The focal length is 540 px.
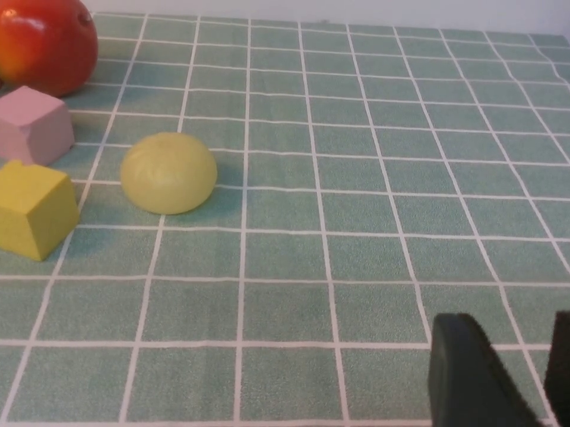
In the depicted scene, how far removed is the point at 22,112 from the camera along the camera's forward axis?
13.19 inches

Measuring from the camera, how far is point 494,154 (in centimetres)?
40.0

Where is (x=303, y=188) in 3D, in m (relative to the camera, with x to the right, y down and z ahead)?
(0.012, -0.017, 0.355)

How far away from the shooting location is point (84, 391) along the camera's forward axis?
244 millimetres

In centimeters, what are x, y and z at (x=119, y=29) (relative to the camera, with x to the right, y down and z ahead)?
(-15.1, -16.9, 50.4)

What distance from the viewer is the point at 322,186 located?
1.172 feet

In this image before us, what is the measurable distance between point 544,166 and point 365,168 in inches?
5.37

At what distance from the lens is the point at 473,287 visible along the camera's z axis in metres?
0.300

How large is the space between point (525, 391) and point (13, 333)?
248 millimetres

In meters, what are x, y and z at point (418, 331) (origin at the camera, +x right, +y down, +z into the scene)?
(0.069, 0.061, 0.276)

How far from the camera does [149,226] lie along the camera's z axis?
321mm

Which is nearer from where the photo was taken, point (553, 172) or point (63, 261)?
point (63, 261)

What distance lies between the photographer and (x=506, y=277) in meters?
0.309

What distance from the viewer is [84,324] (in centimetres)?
27.0

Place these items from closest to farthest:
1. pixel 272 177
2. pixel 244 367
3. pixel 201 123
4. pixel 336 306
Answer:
pixel 244 367 → pixel 336 306 → pixel 272 177 → pixel 201 123

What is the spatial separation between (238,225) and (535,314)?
0.175 meters

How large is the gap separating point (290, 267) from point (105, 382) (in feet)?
0.364

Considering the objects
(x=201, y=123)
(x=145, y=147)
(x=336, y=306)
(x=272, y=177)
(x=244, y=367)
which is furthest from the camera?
(x=201, y=123)

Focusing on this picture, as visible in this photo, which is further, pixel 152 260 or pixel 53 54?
pixel 53 54

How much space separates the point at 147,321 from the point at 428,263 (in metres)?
0.160

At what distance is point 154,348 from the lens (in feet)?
0.859

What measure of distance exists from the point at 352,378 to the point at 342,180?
0.149 metres

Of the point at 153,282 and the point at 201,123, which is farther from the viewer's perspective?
the point at 201,123
